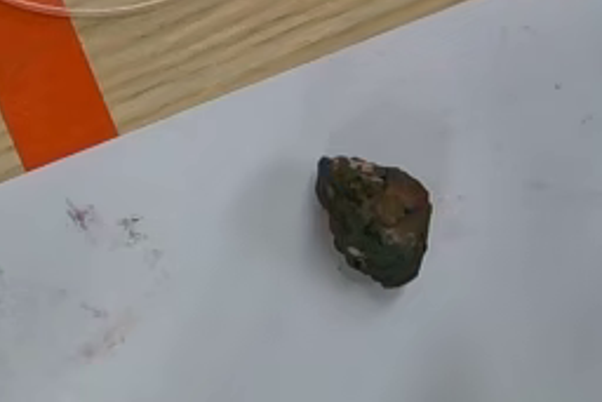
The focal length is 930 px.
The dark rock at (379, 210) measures 2 cm across.
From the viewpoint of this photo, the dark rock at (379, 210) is 17 cm away.
